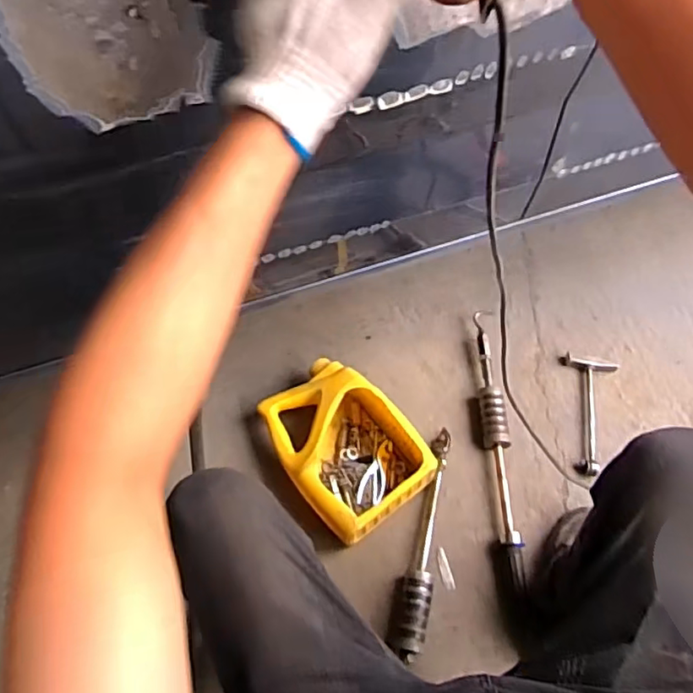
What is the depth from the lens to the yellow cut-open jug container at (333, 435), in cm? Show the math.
Edge pixels: (271, 395), (377, 526)
Real span across the view ≈ 29.5 cm
Span in the image = √((377 - 271)² + (526 - 395)²) = 169 px
Focal length ≈ 580 px
Distance = focal length × real span / span in the image = 580 × 29.5 / 169 = 101.2 cm
